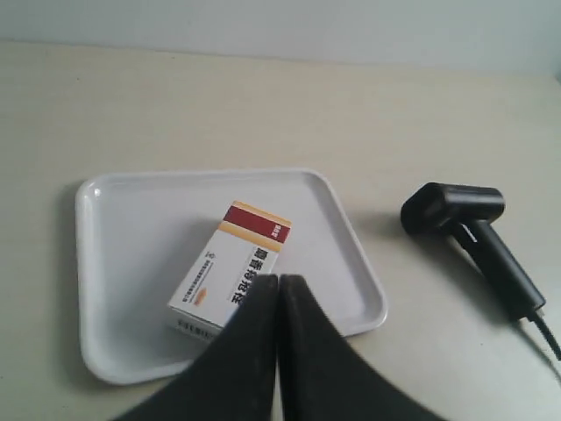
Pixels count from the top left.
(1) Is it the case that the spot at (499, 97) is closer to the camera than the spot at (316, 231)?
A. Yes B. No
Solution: B
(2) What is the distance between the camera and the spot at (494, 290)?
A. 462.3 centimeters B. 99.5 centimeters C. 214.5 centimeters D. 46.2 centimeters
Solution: D
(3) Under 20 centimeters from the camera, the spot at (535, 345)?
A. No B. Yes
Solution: A
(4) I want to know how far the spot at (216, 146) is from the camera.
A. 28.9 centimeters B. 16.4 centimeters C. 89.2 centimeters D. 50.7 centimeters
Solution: D
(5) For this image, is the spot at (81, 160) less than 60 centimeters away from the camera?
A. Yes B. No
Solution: A
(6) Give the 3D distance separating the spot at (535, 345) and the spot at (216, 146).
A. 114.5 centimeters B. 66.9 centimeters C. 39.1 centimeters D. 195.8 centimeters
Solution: C
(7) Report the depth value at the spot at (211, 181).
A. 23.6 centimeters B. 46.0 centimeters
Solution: B
